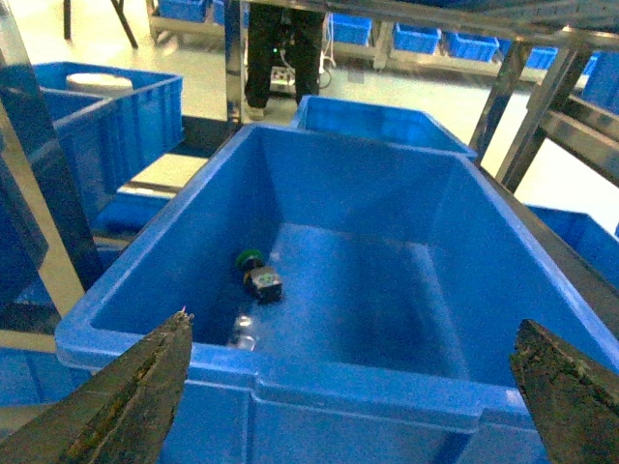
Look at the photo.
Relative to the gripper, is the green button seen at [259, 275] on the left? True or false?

true

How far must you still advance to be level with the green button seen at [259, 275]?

roughly 33.4cm

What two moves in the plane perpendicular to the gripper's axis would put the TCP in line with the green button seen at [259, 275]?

left: 9.0cm and down: 22.4cm

